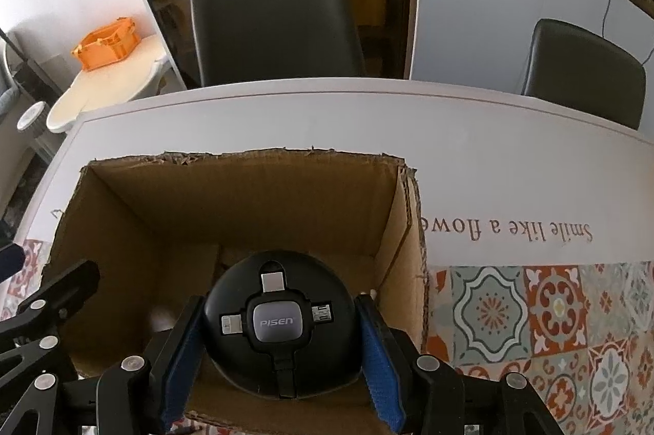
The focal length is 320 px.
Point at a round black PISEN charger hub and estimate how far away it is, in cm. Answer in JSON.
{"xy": [281, 326], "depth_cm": 9.6}
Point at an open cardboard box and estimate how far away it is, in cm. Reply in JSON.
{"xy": [404, 229], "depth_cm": 17.0}
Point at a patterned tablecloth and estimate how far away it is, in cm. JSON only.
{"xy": [532, 331], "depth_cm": 22.9}
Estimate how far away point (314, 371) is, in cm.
9.6
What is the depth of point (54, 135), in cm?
120.0
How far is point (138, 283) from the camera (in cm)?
28.3
